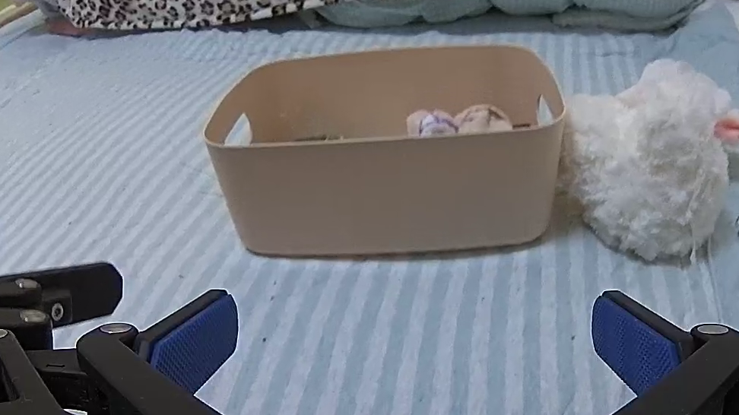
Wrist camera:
**Question:** If the image were mistakenly rotated a full 360 degrees, which side of centre would the fluffy white plush toy land on, left or right?
**Answer:** right

**Question:** Suppose the right side of the image were blacked out. Would the fluffy white plush toy be hidden?
**Answer:** yes

